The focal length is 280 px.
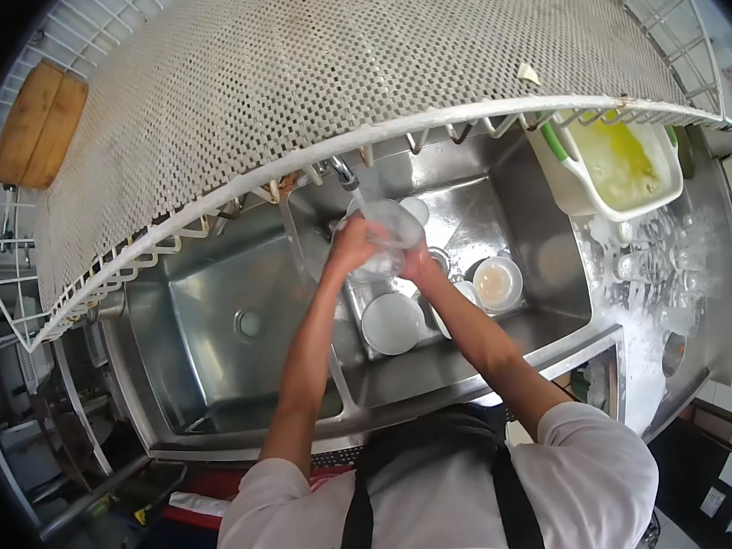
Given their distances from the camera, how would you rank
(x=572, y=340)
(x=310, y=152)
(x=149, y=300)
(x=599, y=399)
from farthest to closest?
(x=149, y=300), (x=599, y=399), (x=572, y=340), (x=310, y=152)

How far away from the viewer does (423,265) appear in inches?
20.59

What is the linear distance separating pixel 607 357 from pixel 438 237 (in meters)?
0.68

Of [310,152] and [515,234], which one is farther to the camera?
[515,234]

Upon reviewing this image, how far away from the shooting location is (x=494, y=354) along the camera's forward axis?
384 millimetres

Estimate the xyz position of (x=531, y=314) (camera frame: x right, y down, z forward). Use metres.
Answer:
(0.594, 0.141, 0.877)

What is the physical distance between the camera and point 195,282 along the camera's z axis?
806 millimetres

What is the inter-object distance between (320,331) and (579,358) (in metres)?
0.57

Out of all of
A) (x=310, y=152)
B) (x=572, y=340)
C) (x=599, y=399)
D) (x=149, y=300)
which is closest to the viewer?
(x=310, y=152)

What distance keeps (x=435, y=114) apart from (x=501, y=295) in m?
0.91

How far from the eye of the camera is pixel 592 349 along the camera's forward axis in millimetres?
485

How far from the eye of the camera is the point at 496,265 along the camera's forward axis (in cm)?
88.0

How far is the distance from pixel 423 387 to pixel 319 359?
493 millimetres

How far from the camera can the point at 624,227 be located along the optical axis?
0.49 metres

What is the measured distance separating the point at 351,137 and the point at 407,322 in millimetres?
837

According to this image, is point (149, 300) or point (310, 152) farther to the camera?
point (149, 300)

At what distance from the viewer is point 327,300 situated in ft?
1.41

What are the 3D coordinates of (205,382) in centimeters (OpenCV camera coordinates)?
(-55.1, 35.8, 79.2)

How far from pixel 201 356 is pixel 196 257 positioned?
32.1 cm

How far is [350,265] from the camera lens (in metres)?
0.45

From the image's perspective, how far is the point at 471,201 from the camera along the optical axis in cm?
91.7

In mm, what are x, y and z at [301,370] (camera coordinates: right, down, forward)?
(-96, 140, 390)
